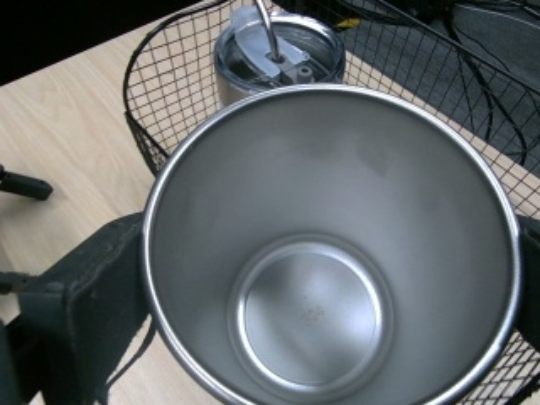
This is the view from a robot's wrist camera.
Estimate depth: the empty cup seen at 331,253. In centimetres, please. No need to be exact. Just the number.
13
Which one's nearer, the tumbler seen at 279,51 or the point at 340,178?
point at 340,178
Given 20 centimeters, is the point at 321,230 nearer the camera than that? Answer yes or no.
yes
